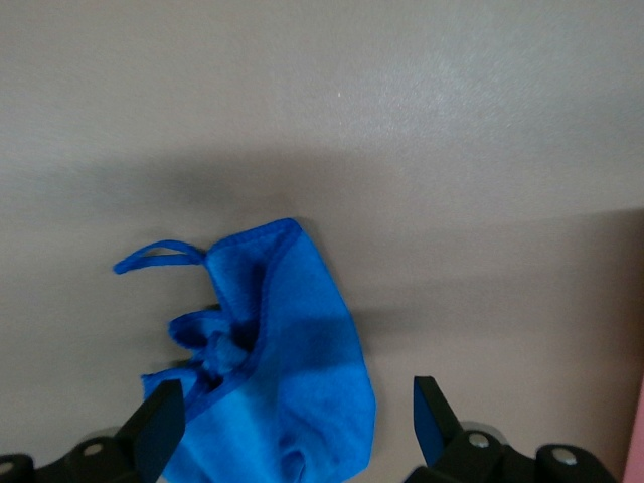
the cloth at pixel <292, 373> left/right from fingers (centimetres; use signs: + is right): -0.6
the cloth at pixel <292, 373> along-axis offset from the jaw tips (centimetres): 4.4
